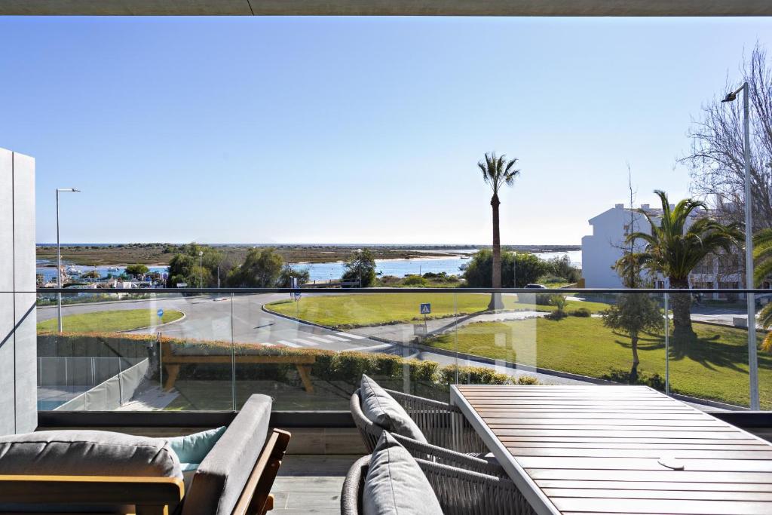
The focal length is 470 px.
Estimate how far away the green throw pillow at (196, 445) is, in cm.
163.5
